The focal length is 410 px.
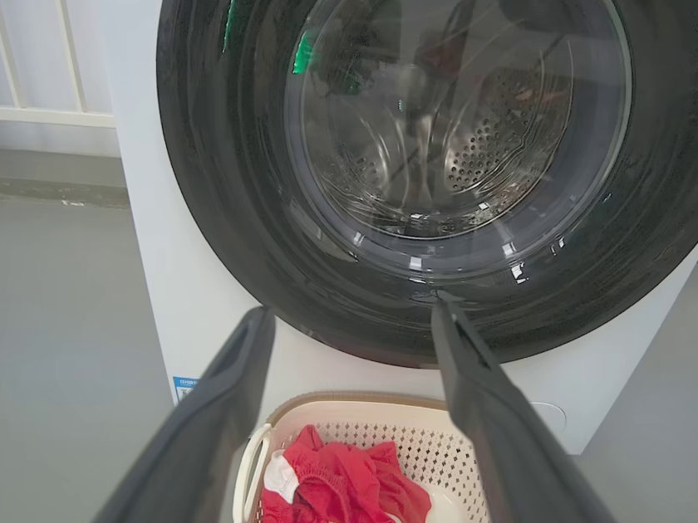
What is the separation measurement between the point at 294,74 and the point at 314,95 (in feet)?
0.086

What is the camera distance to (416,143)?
392mm

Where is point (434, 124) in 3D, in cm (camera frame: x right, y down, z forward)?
(7.9, -12.9, 38.0)

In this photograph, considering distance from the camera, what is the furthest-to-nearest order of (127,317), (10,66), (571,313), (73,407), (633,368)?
(10,66)
(127,317)
(73,407)
(633,368)
(571,313)

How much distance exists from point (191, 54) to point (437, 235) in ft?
0.919

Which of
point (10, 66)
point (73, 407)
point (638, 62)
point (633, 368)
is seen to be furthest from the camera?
point (10, 66)

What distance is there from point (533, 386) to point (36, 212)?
48.25 inches

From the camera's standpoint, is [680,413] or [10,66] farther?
[10,66]

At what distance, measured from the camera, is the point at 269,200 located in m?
0.367

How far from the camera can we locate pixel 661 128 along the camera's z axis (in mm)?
306

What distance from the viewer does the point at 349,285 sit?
406 millimetres

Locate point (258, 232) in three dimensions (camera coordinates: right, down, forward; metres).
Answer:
(-0.081, -0.026, 0.373)

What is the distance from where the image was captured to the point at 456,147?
391 millimetres

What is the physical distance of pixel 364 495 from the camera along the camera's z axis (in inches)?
16.31

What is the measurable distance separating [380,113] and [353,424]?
373 millimetres

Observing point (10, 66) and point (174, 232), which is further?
point (10, 66)

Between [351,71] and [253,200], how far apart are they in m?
0.140

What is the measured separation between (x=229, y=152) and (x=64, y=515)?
473 millimetres

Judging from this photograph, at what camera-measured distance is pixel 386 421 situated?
0.524 meters

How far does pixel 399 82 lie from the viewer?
35.9 centimetres

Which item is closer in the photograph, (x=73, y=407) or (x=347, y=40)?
(x=347, y=40)

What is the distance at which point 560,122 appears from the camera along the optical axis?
14.23 inches

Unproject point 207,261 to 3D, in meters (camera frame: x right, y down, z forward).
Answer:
(-0.143, -0.001, 0.422)
